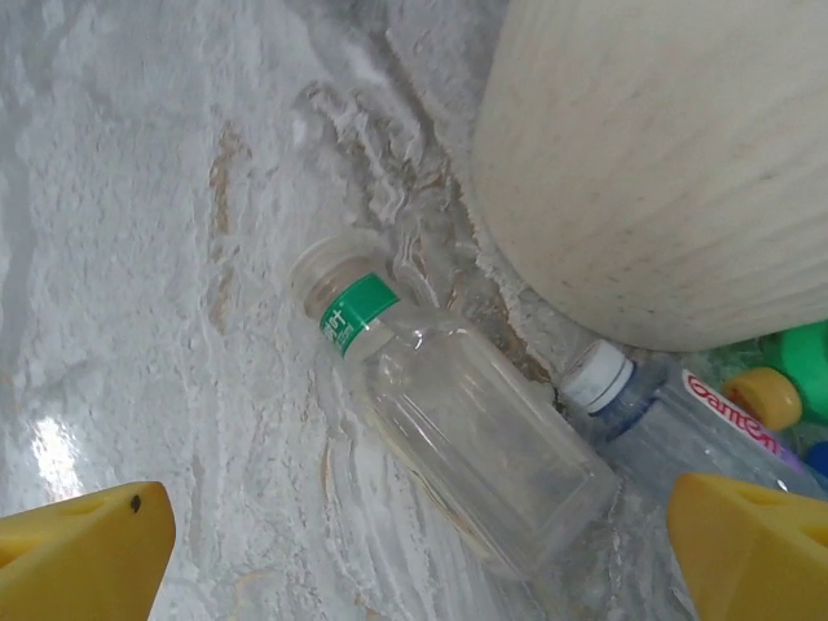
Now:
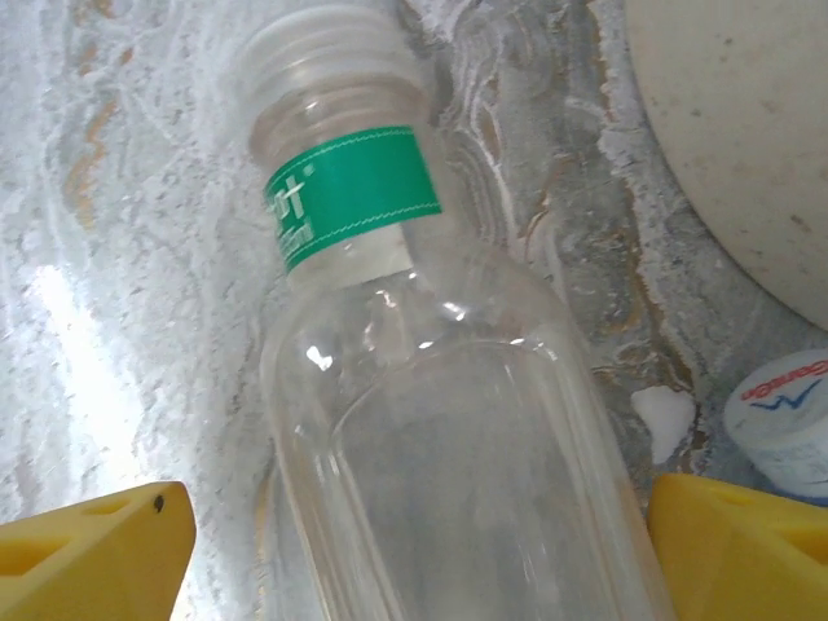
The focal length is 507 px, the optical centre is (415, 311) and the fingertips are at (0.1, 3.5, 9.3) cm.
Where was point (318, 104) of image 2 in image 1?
[330, 280]
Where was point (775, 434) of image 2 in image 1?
[574, 380]
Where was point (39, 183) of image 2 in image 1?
[197, 314]
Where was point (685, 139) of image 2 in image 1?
[514, 255]
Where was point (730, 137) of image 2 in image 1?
[527, 251]
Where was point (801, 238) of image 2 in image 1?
[570, 290]
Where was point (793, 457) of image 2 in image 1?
[583, 388]
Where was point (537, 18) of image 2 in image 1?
[435, 208]
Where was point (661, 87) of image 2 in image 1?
[499, 233]
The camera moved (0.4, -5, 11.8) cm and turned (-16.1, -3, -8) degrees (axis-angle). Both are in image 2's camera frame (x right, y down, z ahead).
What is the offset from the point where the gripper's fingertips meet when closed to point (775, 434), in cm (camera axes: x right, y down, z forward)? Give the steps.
Match in image 1: (574, 380)
Lens distortion: small
With the camera's turn undone = (574, 380) rotated by (16.1, 3, 8) degrees = (602, 261)
Disparity in x = 602 - 775 = -173 px
Pixels from centre = 602 - 415 = 187 px
Depth = (focal length * move right - pixels from centre * move ahead) / disparity = (507 * 0.4 - 187 * 11.8) / (-173) = (202.8 - 2206.6) / (-173) = -2003.8 / (-173) = 11.6 cm
Right of the camera = (x - centre x) * depth / focal length = (775 - 415) * 11.6 / 507 = 8.2 cm
Down from the camera = (y - centre y) * depth / focal length = (434 - 311) * 11.6 / 507 = 2.8 cm
Offset = (right, down, depth) - fingertips = (8.2, 2.8, 11.6) - (0.1, 3.5, 9.3) = (8.1, -0.7, 2.3) cm
Between the fingers? no
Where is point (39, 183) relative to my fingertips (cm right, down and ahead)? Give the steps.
Match in image 1: (197, 314)
Lens distortion: small
With the camera's turn undone = (197, 314) rotated by (16.1, 3, 8) degrees = (230, 140)
Disparity in x = 230 - 39 = 191 px
Pixels from centre = 230 - 415 = -185 px
Depth = (focal length * move right - pixels from centre * move ahead) / disparity = (507 * 0.4 - (-185) * 11.8) / 191 = (202.8 - (-2183)) / 191 = 2385.8 / 191 = 12.5 cm
Right of the camera = (x - centre x) * depth / focal length = (39 - 415) * 12.5 / 507 = -9.3 cm
Down from the camera = (y - centre y) * depth / focal length = (183 - 311) * 12.5 / 507 = -3.2 cm
Offset = (right, down, depth) - fingertips = (-9.3, -3.2, 12.5) - (0.1, 3.5, 9.3) = (-9.4, -6.7, 3.2) cm
Between the fingers? no
